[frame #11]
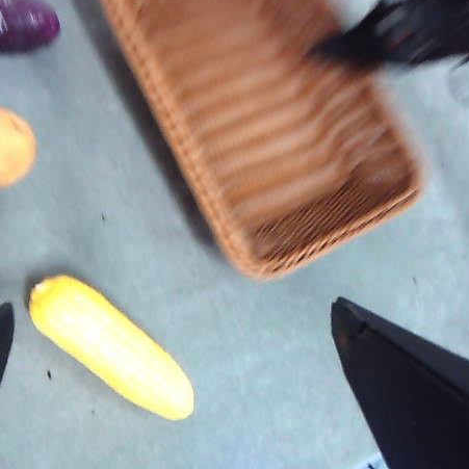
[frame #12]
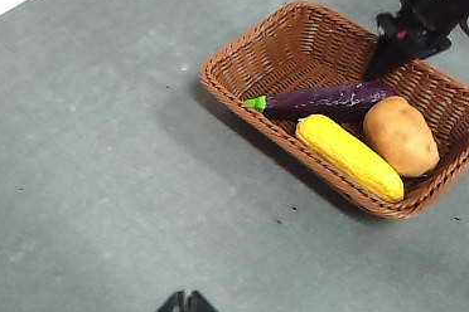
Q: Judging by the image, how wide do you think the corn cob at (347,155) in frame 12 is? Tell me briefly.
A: 3.8 centimetres
